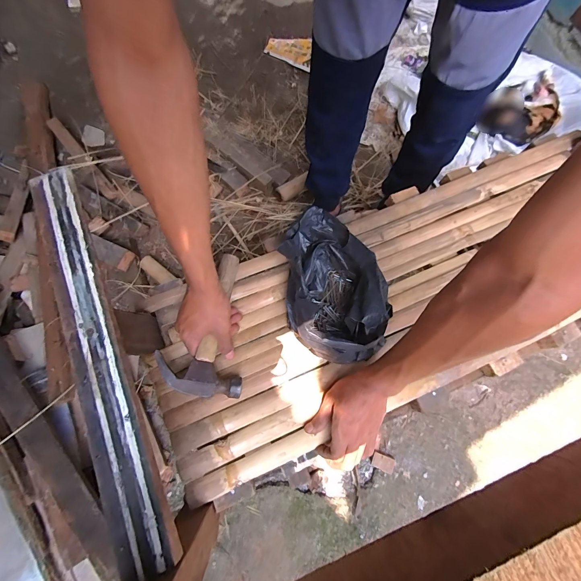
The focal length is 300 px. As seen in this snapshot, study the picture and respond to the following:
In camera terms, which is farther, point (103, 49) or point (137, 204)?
point (137, 204)

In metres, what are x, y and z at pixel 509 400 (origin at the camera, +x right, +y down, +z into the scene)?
(0.654, 0.327, 0.909)

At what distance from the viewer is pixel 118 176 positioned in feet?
3.398

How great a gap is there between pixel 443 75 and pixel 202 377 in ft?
1.995

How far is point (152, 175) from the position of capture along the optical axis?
292 millimetres

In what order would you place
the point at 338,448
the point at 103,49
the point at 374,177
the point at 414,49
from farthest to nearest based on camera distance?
the point at 414,49, the point at 374,177, the point at 338,448, the point at 103,49

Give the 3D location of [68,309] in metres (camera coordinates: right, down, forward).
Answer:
(-0.251, 0.021, 0.343)

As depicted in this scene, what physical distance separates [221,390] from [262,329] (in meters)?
0.112

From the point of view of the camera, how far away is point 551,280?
21.2 centimetres

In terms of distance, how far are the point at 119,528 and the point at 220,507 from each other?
15.8cm

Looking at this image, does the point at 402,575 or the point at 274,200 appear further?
the point at 274,200

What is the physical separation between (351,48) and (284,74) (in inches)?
35.34

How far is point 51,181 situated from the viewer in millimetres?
379

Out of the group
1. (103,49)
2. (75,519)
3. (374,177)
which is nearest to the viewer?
(103,49)

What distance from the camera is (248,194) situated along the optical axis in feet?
3.413

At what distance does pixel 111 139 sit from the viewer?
1.110 meters

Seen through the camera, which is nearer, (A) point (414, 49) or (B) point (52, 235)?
(B) point (52, 235)

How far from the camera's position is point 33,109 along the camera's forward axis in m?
1.101

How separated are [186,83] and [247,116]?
1.029m

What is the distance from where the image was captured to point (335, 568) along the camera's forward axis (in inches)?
7.31

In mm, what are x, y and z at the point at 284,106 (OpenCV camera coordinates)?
(-23, -734, 1212)

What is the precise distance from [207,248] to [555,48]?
1.545 meters

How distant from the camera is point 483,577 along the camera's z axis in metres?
0.144
